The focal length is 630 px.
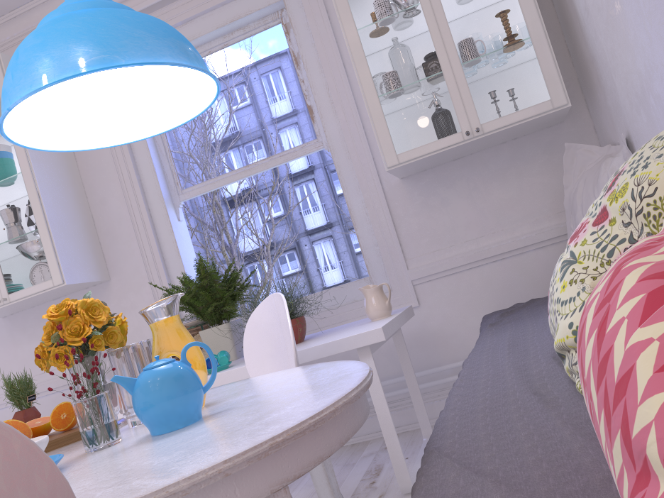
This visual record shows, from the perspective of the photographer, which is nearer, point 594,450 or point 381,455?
point 594,450

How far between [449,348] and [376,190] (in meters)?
0.89

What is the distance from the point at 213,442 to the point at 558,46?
271 cm

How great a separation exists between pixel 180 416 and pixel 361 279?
2.18m

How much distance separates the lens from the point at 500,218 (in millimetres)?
3095

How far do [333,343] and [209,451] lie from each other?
1.40m

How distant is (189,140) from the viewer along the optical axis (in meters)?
3.70

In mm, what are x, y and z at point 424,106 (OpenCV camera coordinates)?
(409, -628, 2792)

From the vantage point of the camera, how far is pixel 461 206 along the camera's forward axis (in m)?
3.14

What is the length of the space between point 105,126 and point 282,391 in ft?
3.55

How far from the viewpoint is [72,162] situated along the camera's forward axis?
370cm

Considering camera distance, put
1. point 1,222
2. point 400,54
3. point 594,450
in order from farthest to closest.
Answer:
point 1,222 → point 400,54 → point 594,450

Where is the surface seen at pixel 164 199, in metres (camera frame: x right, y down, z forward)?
(-0.97, -0.28, 3.63)

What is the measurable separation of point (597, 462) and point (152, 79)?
1.59 meters

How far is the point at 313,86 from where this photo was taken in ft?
11.1

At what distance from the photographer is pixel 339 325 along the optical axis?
3.03m

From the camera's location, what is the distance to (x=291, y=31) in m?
3.50

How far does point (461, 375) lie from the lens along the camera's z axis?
1.68 meters

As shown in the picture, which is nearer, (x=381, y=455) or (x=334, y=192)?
(x=381, y=455)

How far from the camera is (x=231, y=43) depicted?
3.61 metres

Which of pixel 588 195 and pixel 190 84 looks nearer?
pixel 190 84

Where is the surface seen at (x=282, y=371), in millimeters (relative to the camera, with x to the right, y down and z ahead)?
(-131, 326, 1672)

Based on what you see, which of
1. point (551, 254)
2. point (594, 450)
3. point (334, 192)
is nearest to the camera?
point (594, 450)
